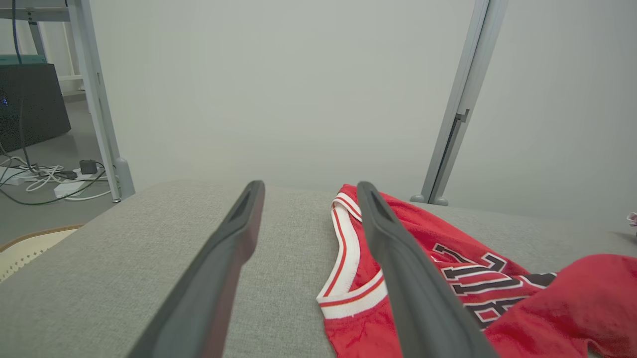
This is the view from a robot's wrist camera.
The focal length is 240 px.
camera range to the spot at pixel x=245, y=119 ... 687 mm
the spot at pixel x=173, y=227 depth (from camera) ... 320 mm
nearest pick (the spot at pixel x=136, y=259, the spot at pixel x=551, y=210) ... the spot at pixel x=136, y=259
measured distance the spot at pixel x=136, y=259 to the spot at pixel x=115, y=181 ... 881 mm
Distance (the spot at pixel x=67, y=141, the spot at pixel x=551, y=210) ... 2360 mm
